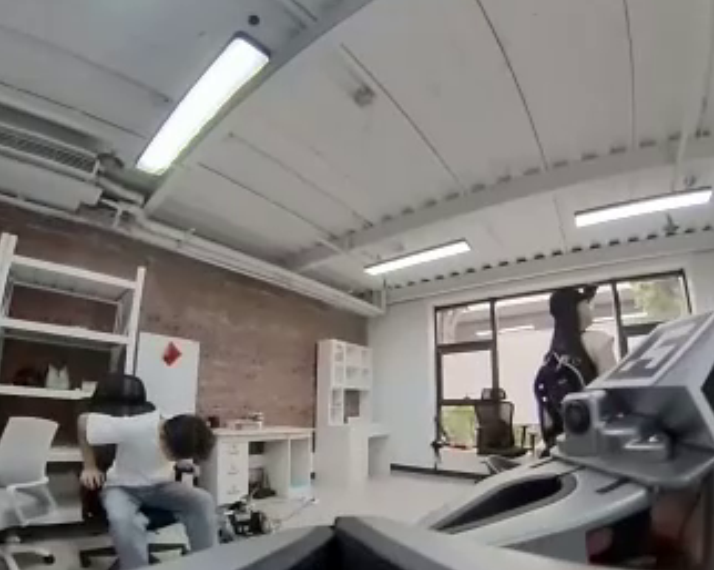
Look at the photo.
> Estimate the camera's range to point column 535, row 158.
2.34 m
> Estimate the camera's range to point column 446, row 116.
2.06 m
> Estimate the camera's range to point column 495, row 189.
2.66 m
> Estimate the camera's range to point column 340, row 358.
4.07 m
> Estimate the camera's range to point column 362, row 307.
4.46 m
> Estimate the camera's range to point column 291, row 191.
2.80 m
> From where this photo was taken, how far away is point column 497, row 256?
3.85 m
